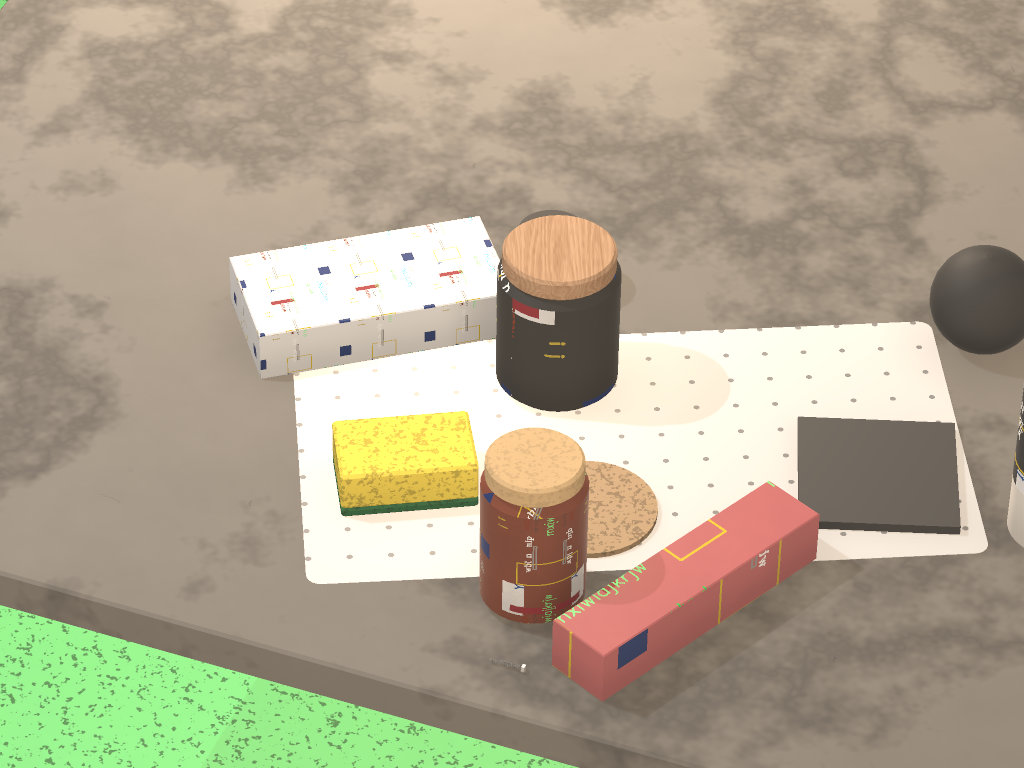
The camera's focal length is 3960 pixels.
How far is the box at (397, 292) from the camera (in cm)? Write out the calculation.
Real size: about 17.1 cm
Opposite edges: (239, 319), (496, 276)
Apparent size = sqrt((496 - 239)^2 + (319 - 276)^2) = 261 px
Distance from the camera = focal length * real size / apparent size = 3960 * 17.1 / 261 = 259.4 cm
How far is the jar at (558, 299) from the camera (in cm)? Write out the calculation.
Real size: about 12.6 cm
Opposite edges: (556, 411), (560, 215)
Apparent size = sqrt((560 - 556)^2 + (411 - 215)^2) = 196 px
Distance from the camera = focal length * real size / apparent size = 3960 * 12.6 / 196 = 254.6 cm
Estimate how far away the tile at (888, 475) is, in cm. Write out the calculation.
Real size: about 10.1 cm
Opposite edges: (798, 472), (957, 478)
Apparent size = sqrt((957 - 798)^2 + (478 - 472)^2) = 159 px
Distance from the camera = focal length * real size / apparent size = 3960 * 10.1 / 159 = 251.5 cm
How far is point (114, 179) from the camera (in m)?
2.753
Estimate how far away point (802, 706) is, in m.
2.358
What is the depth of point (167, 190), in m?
2.744
